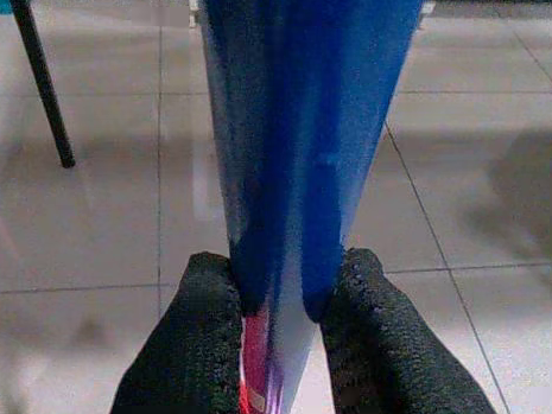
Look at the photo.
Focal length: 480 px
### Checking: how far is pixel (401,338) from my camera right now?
About 70 mm

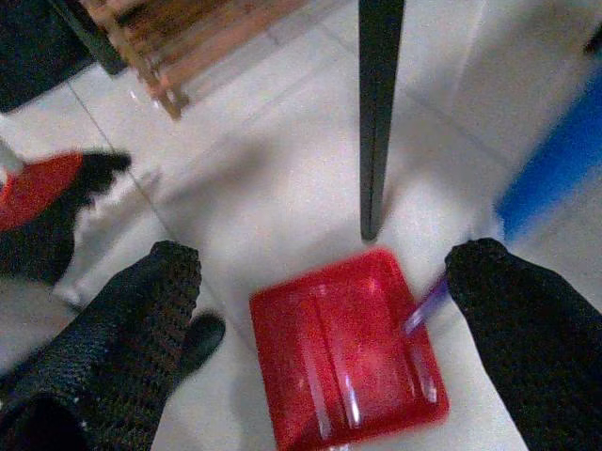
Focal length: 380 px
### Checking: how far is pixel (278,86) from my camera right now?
About 812 mm

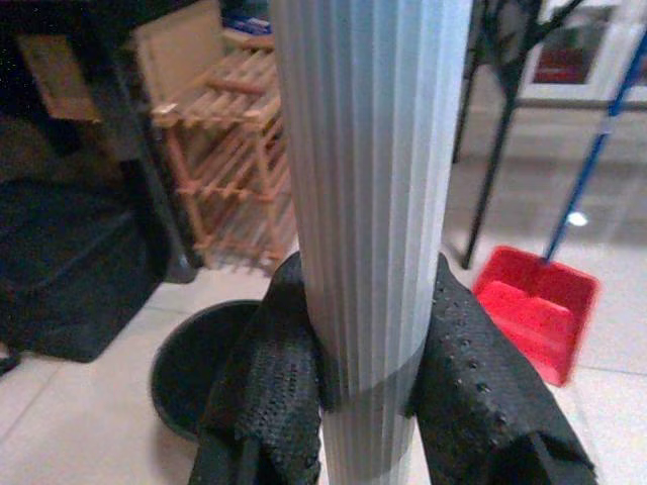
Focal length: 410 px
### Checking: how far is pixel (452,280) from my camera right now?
About 74 mm

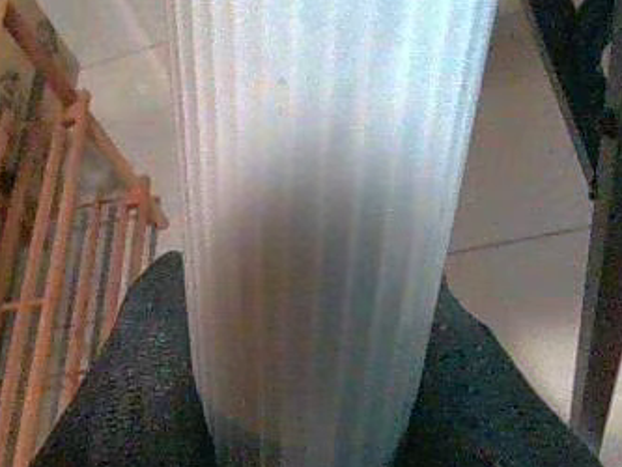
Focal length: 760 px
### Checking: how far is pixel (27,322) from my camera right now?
About 708 mm

